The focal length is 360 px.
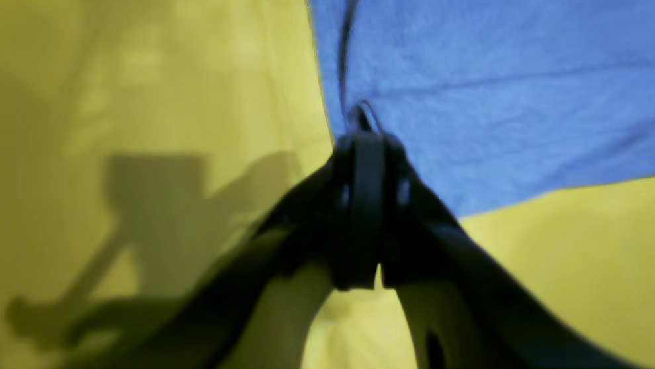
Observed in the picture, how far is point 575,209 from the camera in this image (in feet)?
0.756

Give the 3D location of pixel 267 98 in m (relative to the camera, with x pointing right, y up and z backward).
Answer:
(-0.033, 0.048, -0.205)

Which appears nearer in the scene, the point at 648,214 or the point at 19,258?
the point at 19,258

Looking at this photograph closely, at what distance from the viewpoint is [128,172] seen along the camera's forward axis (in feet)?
0.621

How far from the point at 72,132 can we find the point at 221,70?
3.09 inches

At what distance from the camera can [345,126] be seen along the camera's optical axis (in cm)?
20.8

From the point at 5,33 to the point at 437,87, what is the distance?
0.233m

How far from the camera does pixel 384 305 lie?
0.197 metres

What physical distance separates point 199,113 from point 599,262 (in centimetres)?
27.2

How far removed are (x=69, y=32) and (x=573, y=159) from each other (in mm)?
309

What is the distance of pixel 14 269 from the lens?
0.175m

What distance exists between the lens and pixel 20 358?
16.9cm

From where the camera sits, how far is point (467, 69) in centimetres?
22.8

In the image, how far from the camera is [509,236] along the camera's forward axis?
220mm

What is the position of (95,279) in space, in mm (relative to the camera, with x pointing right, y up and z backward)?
(-108, -45, -178)

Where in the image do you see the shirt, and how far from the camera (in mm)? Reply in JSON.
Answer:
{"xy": [526, 76], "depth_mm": 235}
